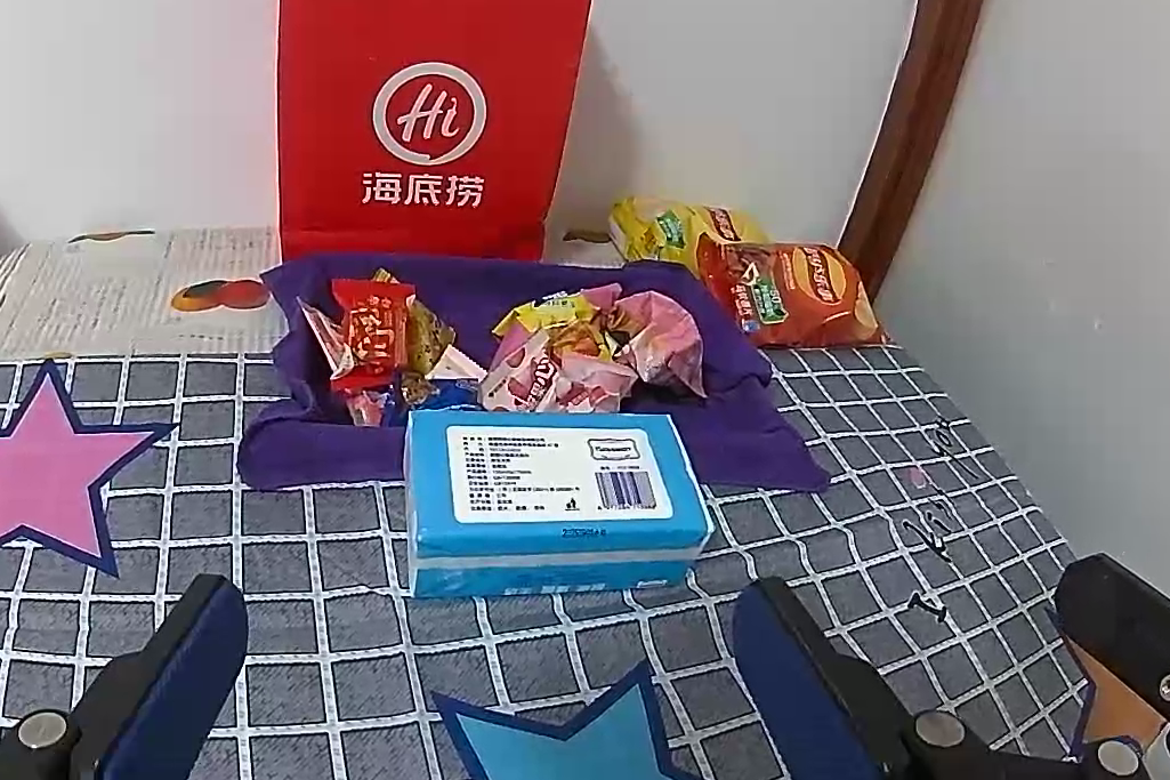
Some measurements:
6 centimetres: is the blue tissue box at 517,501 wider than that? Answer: Yes.
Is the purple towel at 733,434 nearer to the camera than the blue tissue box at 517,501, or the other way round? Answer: The blue tissue box.
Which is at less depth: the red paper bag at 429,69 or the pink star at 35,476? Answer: The pink star.
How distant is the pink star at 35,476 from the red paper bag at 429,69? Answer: ~39 centimetres.
